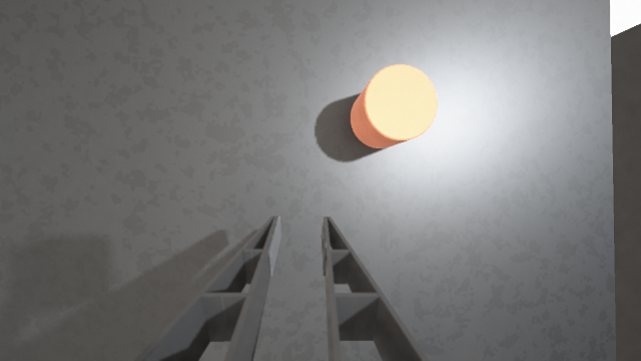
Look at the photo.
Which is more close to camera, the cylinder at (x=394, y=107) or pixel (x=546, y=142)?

the cylinder at (x=394, y=107)

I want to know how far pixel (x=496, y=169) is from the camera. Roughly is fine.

203 mm

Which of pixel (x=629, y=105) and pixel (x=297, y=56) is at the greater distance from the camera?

pixel (x=629, y=105)

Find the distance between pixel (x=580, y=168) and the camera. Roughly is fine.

210 mm

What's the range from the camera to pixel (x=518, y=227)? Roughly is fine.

205 mm

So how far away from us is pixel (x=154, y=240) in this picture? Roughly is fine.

181 mm

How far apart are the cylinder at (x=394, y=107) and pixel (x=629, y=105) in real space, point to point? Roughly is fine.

571 mm

